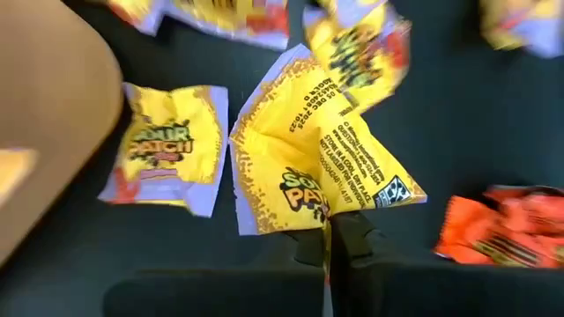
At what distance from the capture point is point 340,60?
0.570 ft

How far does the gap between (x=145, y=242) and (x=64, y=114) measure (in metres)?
0.094

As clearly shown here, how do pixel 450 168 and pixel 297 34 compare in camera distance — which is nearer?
pixel 297 34

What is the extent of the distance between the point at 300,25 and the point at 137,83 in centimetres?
10.9

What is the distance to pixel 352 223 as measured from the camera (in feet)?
0.263

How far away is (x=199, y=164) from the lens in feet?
0.582

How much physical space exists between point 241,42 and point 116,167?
11.2cm

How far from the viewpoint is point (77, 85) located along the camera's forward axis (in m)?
0.164

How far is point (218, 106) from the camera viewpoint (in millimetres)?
170

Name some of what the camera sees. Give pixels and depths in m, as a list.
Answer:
- orange-red wrapped sweet (498, 224): 0.188 m

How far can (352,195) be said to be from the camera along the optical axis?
0.089 m

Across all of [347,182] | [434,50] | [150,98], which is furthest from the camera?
[434,50]

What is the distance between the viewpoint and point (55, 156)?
0.170 meters

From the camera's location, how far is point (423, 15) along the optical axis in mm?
191

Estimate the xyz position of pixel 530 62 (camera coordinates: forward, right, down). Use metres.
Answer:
(0.202, 0.175, -0.070)

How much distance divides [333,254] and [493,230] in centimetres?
17.1

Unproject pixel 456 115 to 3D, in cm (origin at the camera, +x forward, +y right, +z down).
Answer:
(20.2, 12.2, -3.1)
